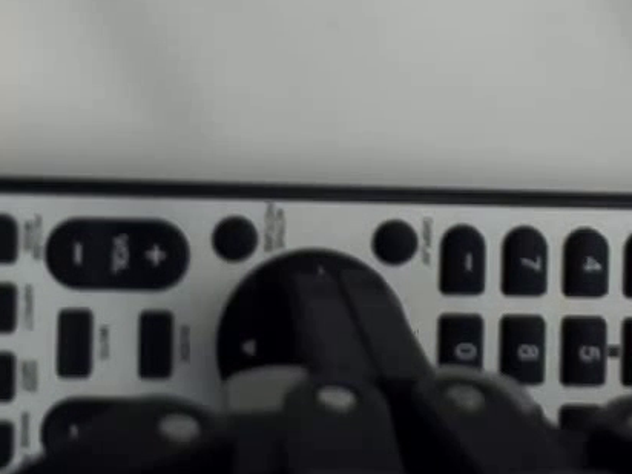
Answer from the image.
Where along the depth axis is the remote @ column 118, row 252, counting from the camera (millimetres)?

177

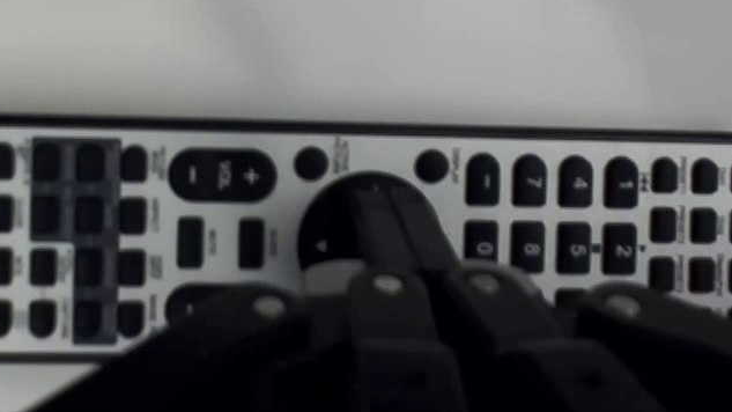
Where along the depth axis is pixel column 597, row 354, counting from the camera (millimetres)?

111

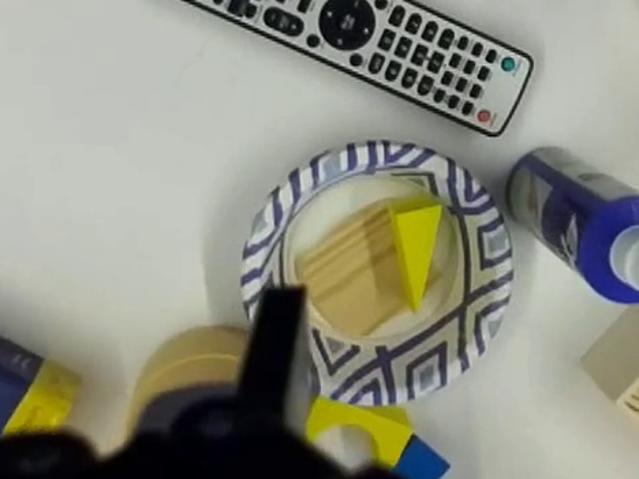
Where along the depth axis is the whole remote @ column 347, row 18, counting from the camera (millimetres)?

537

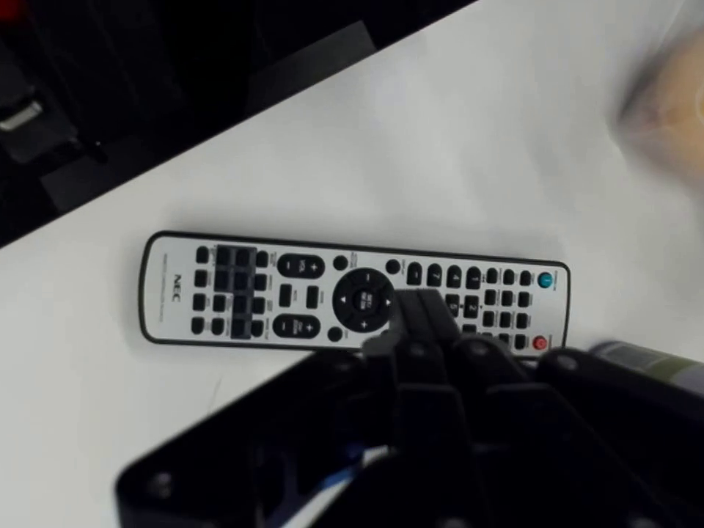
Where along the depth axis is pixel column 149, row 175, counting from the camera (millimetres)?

254

